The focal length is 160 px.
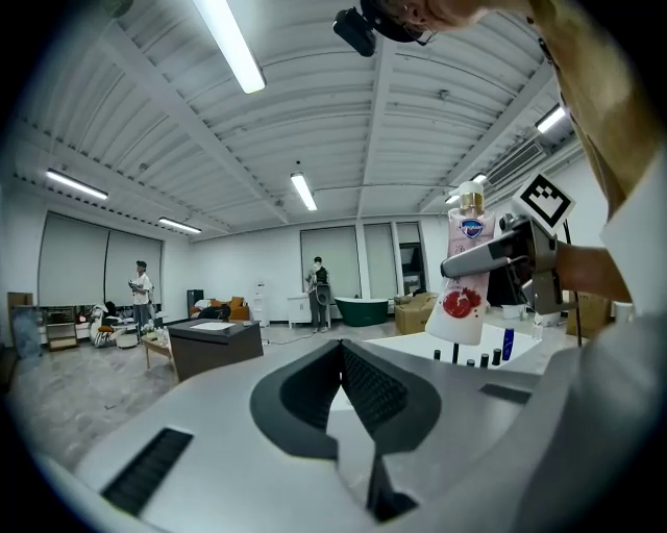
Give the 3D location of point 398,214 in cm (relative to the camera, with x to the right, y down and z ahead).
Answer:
(166.5, -130.9, 396.6)

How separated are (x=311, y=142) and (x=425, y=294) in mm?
3206

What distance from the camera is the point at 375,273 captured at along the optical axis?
4.036m

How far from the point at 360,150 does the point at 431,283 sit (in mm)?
3605

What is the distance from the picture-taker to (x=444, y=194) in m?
2.459

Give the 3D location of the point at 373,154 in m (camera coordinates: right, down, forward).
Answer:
(0.499, -1.486, 1.852)

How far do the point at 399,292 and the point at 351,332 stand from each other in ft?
5.778

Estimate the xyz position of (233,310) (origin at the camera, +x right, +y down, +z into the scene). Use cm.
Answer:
(-260.4, 120.7, 344.5)

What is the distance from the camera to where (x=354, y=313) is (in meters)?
3.292

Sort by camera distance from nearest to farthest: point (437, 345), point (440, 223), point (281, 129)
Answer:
point (437, 345) < point (281, 129) < point (440, 223)

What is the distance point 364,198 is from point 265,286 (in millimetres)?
3345

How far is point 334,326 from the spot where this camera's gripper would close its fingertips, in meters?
3.645

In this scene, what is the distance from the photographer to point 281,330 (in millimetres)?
3285

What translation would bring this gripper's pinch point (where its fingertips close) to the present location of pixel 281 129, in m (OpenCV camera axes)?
(-0.656, -1.630, 1.339)

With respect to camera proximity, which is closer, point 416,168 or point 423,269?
point 416,168

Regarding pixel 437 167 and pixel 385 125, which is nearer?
pixel 385 125

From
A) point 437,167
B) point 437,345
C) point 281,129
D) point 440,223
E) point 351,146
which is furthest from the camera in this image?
point 440,223

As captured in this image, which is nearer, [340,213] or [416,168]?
[416,168]

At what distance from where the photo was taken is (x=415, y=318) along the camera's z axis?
243.6cm

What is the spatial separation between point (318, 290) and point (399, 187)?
109.61 inches

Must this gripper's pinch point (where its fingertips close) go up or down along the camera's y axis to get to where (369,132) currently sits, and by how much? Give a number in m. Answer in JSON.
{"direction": "up", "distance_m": 1.638}

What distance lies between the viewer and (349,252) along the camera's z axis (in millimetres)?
4141

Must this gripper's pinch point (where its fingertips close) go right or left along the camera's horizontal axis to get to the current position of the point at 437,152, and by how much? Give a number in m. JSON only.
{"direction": "right", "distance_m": 1.563}

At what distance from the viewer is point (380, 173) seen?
249.8 centimetres

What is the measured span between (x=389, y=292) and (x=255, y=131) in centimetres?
418.0

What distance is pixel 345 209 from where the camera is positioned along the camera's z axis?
3.927 m

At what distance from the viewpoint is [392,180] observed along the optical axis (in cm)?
271.7
